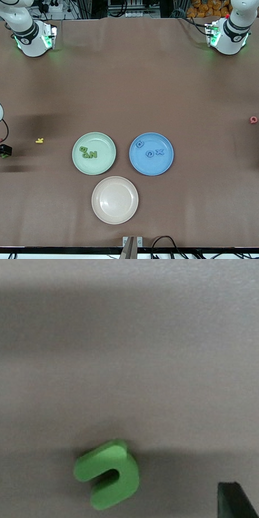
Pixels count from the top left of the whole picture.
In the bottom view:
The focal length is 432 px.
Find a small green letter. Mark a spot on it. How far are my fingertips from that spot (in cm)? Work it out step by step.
Where the fingertips would meet: at (91, 490), depth ≈ 16.4 cm
Small green letter: at (130, 476), depth ≈ 17.7 cm
Forward = object depth - fingertip depth = 17.7 - 16.4 = 1.3 cm
Right of the fingertips ≈ 1.5 cm
Down from the fingertips ≈ -0.1 cm
Distance = √(forward² + right² + down²) = √(1.3² + 1.5² + (-0.1)²) = 2.0 cm
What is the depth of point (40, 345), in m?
0.177
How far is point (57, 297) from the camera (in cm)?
17.5
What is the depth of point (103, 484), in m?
0.182
